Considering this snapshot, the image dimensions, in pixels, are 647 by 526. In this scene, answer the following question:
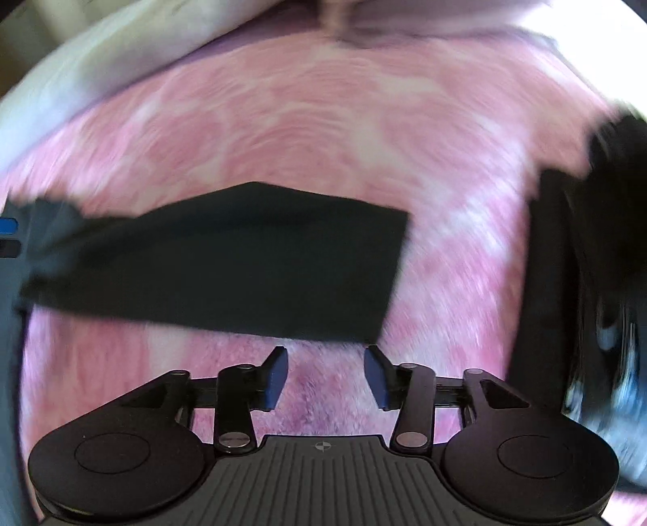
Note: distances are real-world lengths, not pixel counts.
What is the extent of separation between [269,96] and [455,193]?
24.8 centimetres

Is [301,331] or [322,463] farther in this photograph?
[301,331]

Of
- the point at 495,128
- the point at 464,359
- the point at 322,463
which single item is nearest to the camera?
the point at 322,463

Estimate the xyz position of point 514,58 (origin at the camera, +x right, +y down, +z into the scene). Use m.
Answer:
(0.297, -0.341, 0.289)

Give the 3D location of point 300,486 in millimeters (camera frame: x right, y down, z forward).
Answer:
(-3, 37, 46)

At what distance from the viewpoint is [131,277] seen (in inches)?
9.71

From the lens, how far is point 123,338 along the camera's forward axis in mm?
228

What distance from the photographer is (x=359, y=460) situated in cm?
5.3

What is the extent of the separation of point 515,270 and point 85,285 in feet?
1.34

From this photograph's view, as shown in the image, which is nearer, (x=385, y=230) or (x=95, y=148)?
(x=385, y=230)

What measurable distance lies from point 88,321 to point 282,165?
251mm

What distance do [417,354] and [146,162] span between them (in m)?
0.35

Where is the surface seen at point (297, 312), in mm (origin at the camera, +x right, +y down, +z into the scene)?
(-16, 22, 218)

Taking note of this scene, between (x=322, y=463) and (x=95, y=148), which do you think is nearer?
(x=322, y=463)

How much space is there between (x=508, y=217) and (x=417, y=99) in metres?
0.18

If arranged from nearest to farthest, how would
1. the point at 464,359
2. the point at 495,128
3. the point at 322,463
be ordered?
1. the point at 322,463
2. the point at 464,359
3. the point at 495,128

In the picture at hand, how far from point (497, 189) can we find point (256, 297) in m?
0.23

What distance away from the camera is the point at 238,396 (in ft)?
0.26

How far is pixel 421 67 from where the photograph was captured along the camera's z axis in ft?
1.00

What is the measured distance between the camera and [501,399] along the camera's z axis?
0.07m

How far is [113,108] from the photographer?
37.1 cm

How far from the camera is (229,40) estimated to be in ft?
1.25

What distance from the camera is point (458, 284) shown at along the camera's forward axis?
0.21 m
